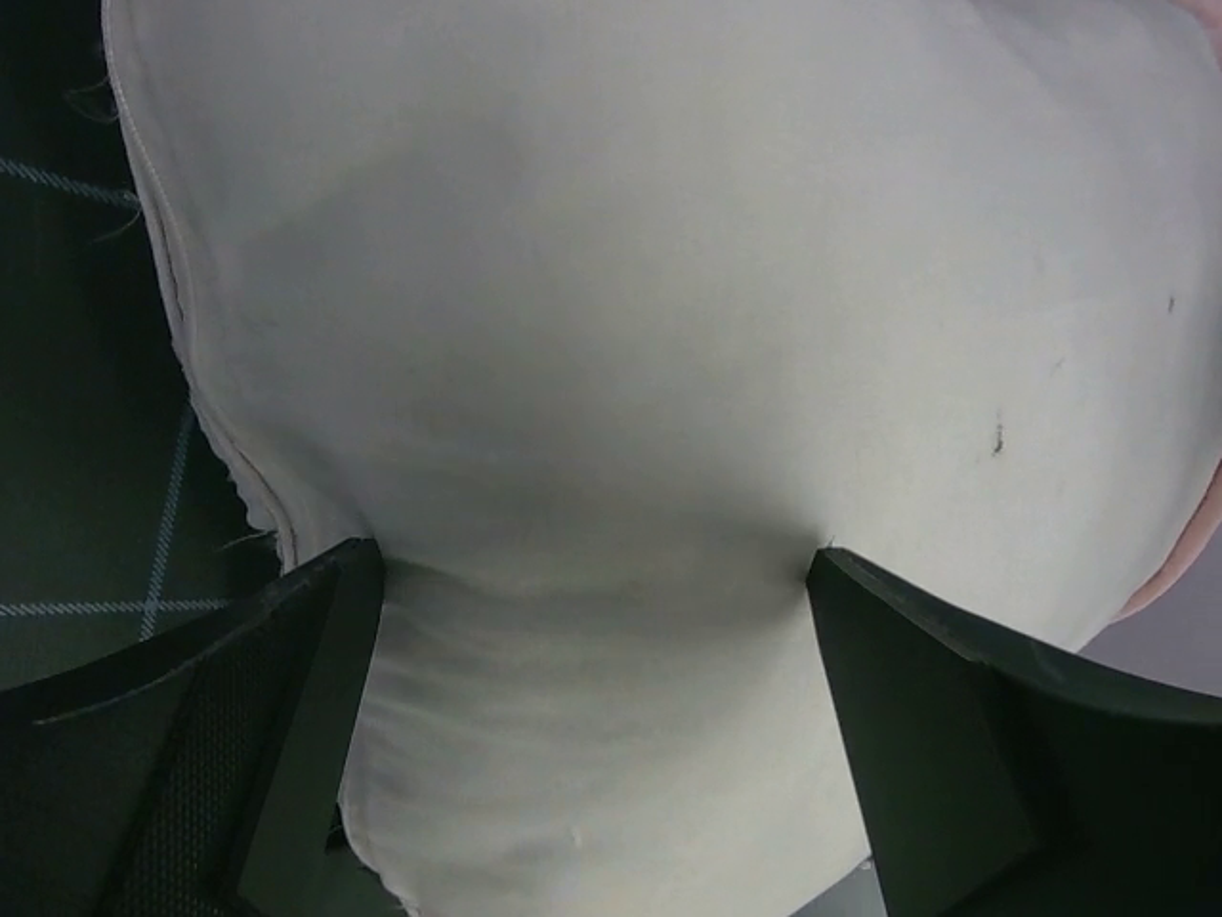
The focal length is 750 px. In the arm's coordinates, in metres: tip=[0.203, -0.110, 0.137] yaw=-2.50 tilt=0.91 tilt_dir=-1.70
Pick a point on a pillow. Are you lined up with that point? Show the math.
Pillow: at (669, 287)
Spot straight below the gripper: (596, 554)
Error right in the image ≈ 0.013 m
Error up in the image ≈ 0.051 m
Image right, in the arm's axes = (cos(yaw), sin(yaw)) = (cos(-2.50), sin(-2.50)) = (-0.801, -0.598)
Image up, in the arm's axes = (-sin(yaw), cos(yaw)) = (0.598, -0.801)
Move = error right × image right + error up × image up = 0.013 × (-0.801, -0.598) + 0.051 × (0.598, -0.801) = (0.020, -0.049) m
Goal = tip + move = (0.203, -0.110) + (0.020, -0.049) = (0.223, -0.159) m
Length of the move = √(0.020² + (-0.049)²) = 0.053 m
Lined up (within 0.02 m)? 0.053 ≥ 0.02, so no
